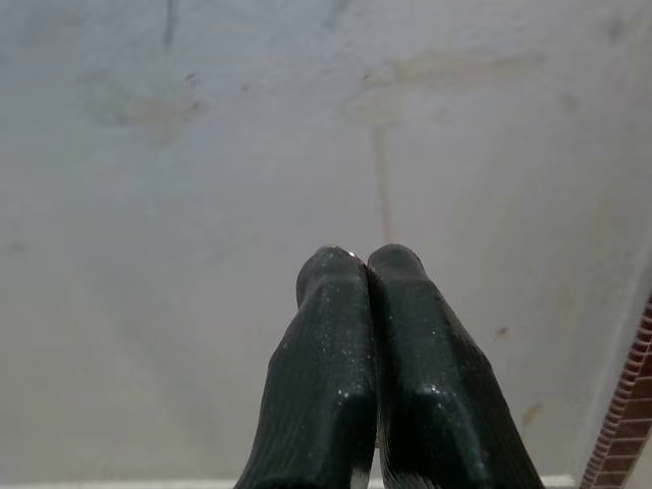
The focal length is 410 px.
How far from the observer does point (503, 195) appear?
0.449m

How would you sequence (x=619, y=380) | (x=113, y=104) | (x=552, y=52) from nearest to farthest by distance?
(x=552, y=52)
(x=113, y=104)
(x=619, y=380)

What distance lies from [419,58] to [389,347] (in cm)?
37.8

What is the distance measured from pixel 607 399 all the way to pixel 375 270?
0.703m

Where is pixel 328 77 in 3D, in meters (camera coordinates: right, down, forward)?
(0.004, -0.157, 0.403)

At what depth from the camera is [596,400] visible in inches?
24.24

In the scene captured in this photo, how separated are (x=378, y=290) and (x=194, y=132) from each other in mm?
420

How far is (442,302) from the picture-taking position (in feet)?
0.241

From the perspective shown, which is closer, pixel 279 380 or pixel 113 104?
pixel 279 380

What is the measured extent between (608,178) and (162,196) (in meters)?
0.494

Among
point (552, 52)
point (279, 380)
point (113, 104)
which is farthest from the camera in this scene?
point (113, 104)

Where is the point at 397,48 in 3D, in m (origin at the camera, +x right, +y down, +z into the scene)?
(0.068, -0.177, 0.383)

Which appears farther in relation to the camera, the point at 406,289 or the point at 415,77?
the point at 415,77

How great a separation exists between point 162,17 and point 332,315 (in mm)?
424

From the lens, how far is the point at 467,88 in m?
0.395

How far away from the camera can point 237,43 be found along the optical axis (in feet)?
1.302

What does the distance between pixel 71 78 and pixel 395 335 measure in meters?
0.491

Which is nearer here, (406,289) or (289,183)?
(406,289)

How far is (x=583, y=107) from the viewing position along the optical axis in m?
0.395

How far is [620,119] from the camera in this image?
0.397 m

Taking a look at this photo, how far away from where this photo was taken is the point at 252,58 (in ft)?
1.320

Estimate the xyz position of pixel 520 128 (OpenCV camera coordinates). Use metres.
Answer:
(0.194, -0.110, 0.411)

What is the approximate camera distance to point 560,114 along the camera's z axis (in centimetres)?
40.0
